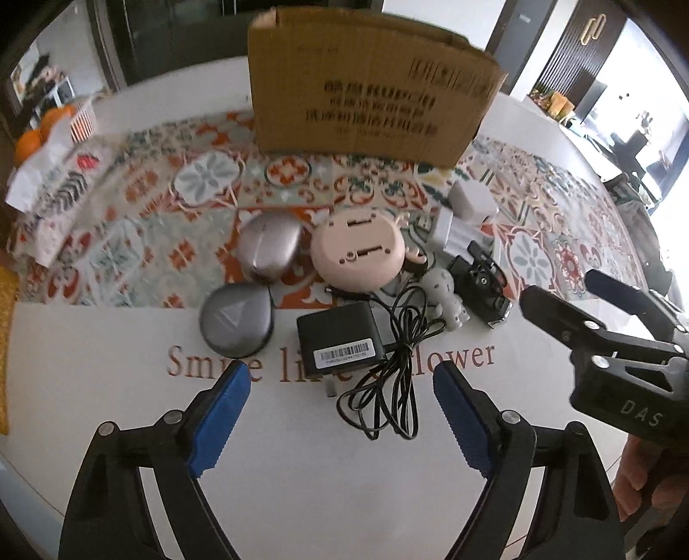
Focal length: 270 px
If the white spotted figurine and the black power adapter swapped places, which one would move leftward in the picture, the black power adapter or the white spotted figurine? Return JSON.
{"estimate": "the white spotted figurine"}
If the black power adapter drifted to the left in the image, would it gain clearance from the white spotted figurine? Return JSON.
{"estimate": "yes"}
